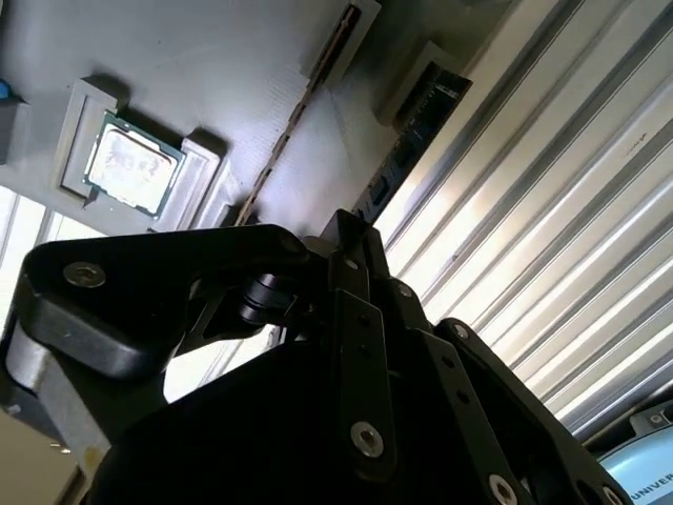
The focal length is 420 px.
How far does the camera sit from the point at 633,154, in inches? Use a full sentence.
The distance from the camera to the point at 633,154 is 7.8 inches.

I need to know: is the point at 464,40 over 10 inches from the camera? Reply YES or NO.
NO

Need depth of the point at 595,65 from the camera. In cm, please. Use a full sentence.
Relative to the camera, the point at 595,65 sits at a depth of 18.0 centimeters.

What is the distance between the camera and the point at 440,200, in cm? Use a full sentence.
In this image, the depth of the point at 440,200 is roughly 20.9 centimeters.

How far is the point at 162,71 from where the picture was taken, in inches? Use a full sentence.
The camera sees the point at 162,71 at a depth of 6.8 inches.

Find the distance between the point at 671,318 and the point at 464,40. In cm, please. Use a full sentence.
Between the point at 671,318 and the point at 464,40, the distance is 20.7 centimeters.

